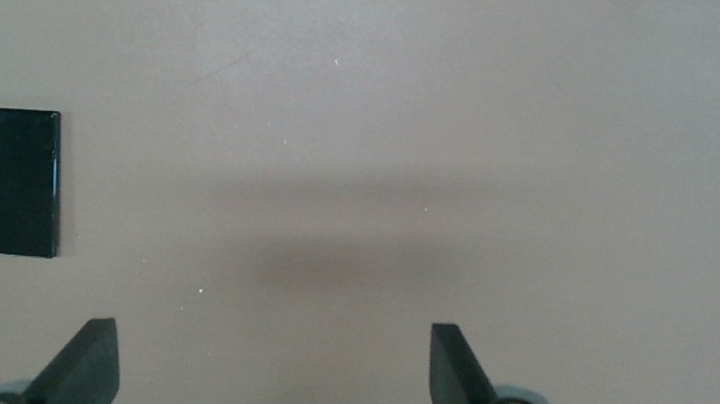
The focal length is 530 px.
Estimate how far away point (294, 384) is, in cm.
58.5
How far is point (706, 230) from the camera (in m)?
0.56
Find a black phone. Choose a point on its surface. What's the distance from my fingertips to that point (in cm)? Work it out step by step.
Where the fingertips would meet: at (279, 334), depth ≈ 16.4 cm
Black phone: at (24, 136), depth ≈ 55.2 cm
Forward = object depth - fingertip depth = 55.2 - 16.4 = 38.8 cm
Right of the fingertips ≈ -29.4 cm
Down from the fingertips ≈ -6.6 cm
Total distance = √(forward² + right² + down²) = √(38.8² + (-29.4)² + (-6.6)²) = 49.1 cm
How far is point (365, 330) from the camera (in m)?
0.58
